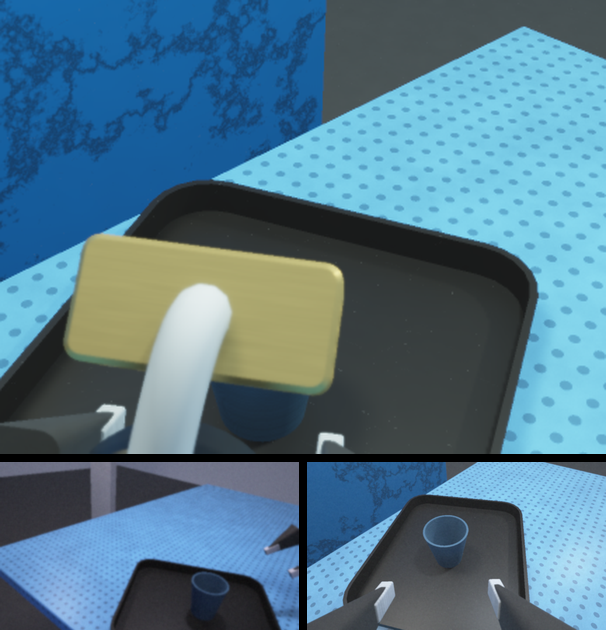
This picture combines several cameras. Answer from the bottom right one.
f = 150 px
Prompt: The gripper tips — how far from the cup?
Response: 177 mm

